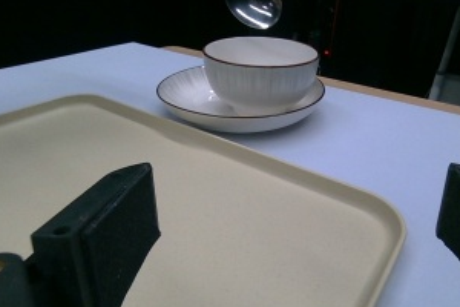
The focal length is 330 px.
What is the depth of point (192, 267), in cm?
18.6
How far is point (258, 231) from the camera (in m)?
0.21
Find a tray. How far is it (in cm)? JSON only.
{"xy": [262, 277], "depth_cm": 18.2}
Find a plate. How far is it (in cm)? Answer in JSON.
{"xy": [186, 92], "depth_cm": 38.9}
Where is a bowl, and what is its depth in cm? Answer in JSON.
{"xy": [259, 68], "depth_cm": 28.2}
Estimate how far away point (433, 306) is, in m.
0.17
